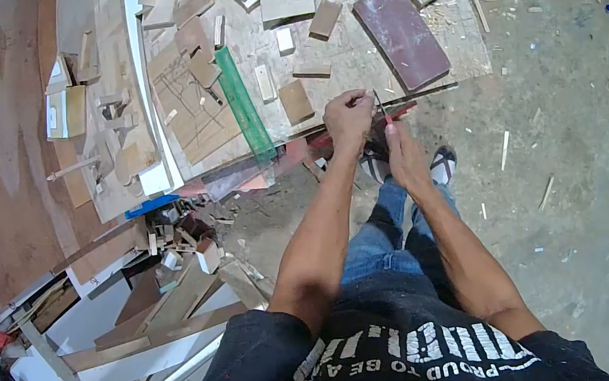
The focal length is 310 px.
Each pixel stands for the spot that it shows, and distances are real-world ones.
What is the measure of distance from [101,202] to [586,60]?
1999mm

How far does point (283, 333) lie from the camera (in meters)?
0.297

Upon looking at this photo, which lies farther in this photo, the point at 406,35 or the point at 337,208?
the point at 406,35

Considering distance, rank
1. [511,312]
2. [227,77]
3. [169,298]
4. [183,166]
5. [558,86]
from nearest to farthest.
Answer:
1. [511,312]
2. [227,77]
3. [183,166]
4. [558,86]
5. [169,298]

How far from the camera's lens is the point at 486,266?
1.198 ft

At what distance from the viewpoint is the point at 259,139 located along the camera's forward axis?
619 millimetres

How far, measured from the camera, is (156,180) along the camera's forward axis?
695mm

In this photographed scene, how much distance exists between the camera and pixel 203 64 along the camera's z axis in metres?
0.584

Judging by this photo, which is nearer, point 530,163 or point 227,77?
point 227,77

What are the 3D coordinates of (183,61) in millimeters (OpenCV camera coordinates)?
(-281, -278, 602)

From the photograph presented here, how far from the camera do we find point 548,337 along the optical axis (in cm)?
23.4

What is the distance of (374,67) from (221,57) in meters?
0.315

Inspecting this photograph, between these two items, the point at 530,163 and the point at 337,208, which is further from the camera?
the point at 530,163

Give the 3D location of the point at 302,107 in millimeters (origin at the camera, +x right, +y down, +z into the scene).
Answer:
(-8, -157, 569)

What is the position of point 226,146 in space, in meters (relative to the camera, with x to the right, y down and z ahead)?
(-0.171, -0.093, 0.643)

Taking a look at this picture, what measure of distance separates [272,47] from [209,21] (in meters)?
0.167

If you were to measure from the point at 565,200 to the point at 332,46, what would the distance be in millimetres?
1360

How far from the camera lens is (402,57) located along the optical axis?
48.1cm

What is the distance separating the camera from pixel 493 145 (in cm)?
112.2

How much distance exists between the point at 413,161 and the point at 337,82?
8.21 inches

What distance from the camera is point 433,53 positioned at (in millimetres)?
462

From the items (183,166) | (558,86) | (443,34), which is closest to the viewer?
(443,34)

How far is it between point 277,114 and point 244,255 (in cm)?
120.5
